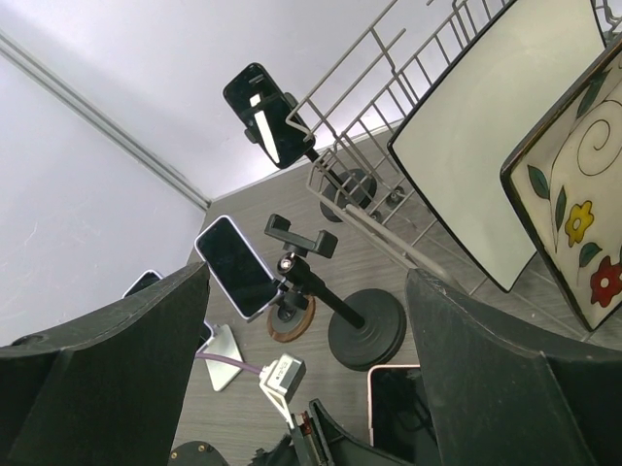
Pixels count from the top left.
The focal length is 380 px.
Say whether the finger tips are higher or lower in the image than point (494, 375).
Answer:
Higher.
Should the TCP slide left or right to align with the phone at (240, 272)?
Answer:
Left.
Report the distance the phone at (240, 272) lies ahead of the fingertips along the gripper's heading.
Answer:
23 cm.
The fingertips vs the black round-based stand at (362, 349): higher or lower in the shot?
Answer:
Higher.
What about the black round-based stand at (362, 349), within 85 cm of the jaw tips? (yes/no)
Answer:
Yes.
